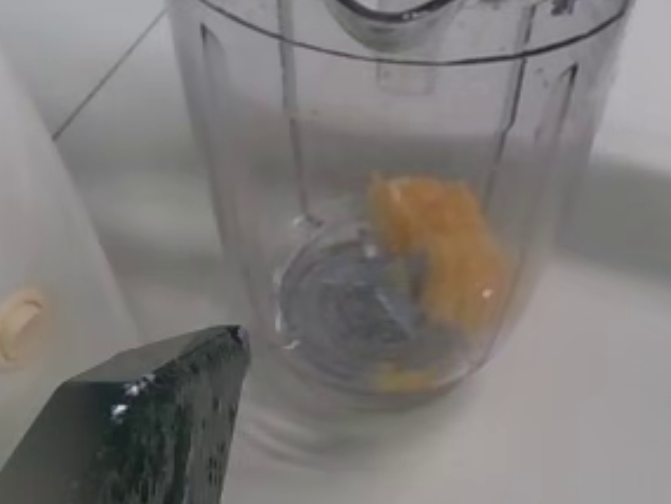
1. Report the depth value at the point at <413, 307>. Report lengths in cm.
27 cm
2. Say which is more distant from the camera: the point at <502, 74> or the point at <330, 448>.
the point at <330, 448>
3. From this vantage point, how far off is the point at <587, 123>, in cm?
24 cm
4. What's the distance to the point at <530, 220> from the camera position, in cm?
26 cm
